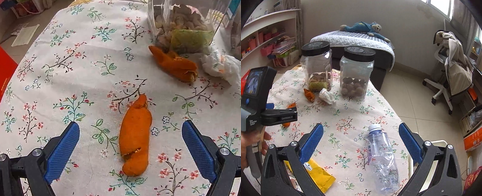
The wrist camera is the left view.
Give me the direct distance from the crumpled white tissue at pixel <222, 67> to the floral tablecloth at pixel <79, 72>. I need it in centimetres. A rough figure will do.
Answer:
19
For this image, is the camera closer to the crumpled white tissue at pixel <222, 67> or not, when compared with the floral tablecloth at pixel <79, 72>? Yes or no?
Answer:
yes
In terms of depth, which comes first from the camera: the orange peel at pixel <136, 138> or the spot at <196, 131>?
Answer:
spot at <196, 131>
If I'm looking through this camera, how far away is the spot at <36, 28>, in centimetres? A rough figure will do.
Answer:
69
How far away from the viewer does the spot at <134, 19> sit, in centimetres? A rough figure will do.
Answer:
21
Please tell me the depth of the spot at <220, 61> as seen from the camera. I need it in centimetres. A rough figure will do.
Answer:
14
